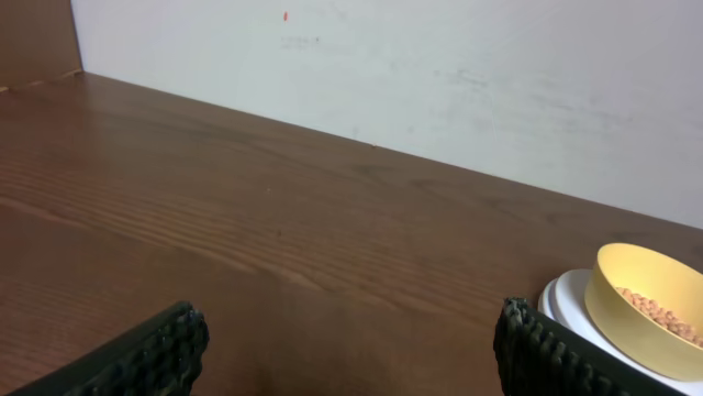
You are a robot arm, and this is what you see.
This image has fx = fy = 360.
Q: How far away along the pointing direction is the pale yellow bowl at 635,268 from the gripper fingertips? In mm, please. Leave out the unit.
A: 201
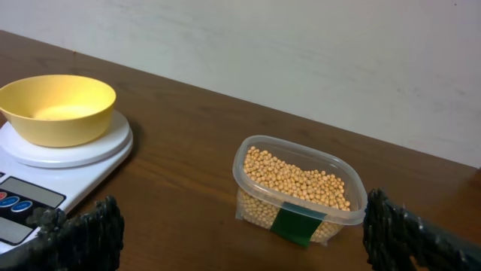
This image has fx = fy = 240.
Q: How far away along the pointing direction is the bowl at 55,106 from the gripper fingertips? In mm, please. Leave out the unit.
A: 243
